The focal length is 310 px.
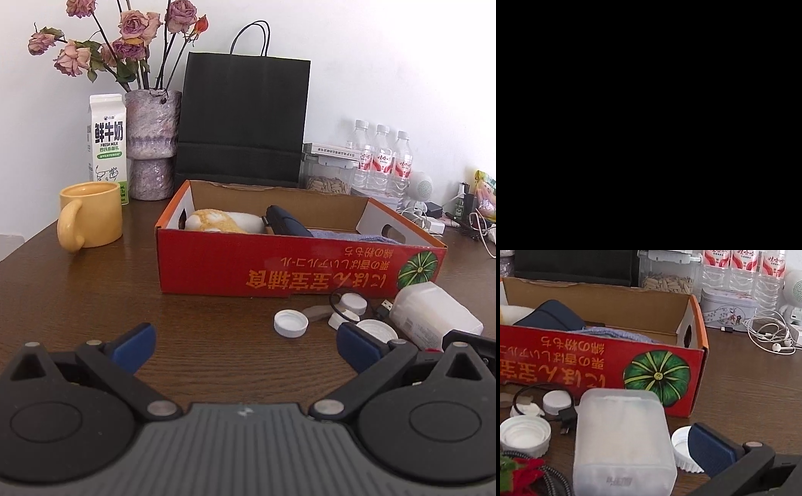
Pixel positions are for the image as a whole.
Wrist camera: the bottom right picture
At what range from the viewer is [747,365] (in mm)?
417

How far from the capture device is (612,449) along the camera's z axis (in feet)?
0.573

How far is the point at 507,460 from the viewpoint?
150mm

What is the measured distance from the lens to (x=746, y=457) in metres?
0.087

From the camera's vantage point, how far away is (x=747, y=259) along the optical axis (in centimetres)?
57.3

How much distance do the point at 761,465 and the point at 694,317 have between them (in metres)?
0.305

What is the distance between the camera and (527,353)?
26.8 centimetres

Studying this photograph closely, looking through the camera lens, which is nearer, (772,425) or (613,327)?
(772,425)

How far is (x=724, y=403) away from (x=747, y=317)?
0.281 meters

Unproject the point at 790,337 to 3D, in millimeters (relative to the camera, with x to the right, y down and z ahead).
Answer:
(261, -59, 520)

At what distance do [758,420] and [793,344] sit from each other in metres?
0.283

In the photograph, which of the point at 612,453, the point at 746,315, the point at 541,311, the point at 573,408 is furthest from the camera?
the point at 746,315

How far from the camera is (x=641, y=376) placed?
0.883 feet

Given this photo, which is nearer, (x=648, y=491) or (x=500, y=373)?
(x=648, y=491)

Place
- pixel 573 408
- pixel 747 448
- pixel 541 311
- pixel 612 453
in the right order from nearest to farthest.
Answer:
pixel 747 448, pixel 612 453, pixel 573 408, pixel 541 311

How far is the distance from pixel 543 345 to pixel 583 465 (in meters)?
0.138

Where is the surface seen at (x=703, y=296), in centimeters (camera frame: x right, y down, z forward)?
(10.1, -13.9, 55.1)

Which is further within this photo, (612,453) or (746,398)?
(746,398)

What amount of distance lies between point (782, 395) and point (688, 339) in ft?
0.457

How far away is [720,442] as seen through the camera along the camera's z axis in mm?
108

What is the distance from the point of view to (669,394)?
0.276 metres

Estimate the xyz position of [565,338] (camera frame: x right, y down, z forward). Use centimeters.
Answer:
(-7.4, -3.0, 25.7)

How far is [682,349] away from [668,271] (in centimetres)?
34.3
